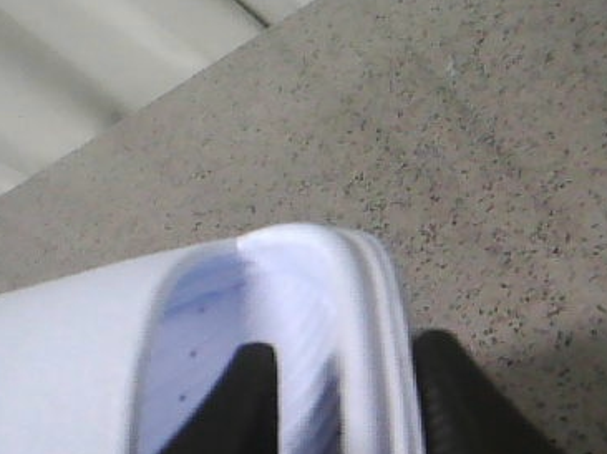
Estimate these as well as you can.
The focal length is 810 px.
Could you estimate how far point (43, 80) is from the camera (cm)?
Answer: 67.8 cm
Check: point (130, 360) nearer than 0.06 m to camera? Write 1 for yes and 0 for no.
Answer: 0
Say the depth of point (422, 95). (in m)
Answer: 0.417 m
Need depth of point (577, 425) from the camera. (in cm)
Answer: 26.4 cm
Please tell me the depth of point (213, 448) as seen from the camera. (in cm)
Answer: 8.7 cm
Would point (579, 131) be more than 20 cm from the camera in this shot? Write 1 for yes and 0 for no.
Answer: 1
